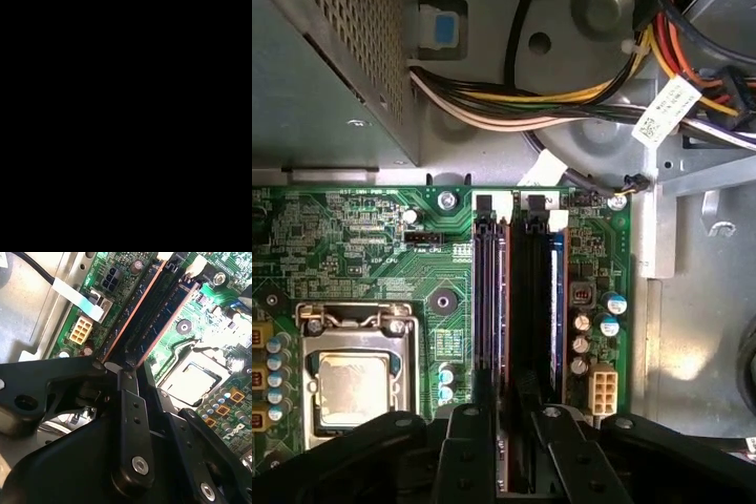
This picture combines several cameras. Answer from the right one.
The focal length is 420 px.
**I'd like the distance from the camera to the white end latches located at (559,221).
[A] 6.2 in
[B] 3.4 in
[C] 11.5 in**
A

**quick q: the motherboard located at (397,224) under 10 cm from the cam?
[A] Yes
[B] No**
B

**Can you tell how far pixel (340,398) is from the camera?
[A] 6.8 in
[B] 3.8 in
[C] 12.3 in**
A

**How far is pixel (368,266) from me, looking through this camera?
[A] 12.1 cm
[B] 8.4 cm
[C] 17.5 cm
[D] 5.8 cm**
C

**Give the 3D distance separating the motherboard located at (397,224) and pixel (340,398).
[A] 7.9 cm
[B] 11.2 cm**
A

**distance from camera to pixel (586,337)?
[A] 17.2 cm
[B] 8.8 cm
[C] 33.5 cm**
A

